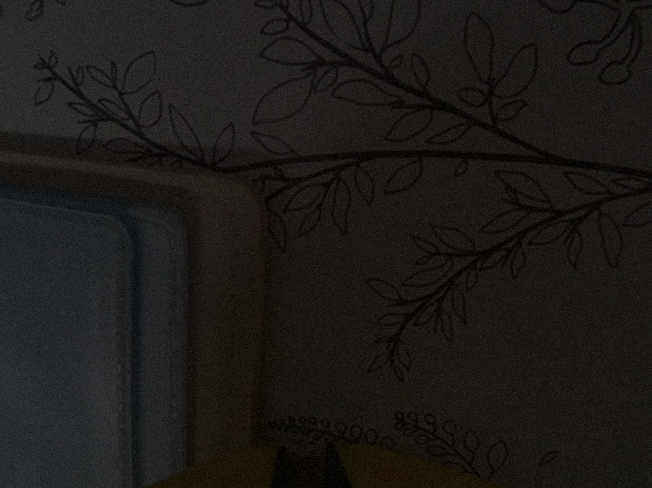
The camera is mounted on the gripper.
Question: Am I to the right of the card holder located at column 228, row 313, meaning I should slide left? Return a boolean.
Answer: True

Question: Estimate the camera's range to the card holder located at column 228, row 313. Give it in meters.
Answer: 0.085

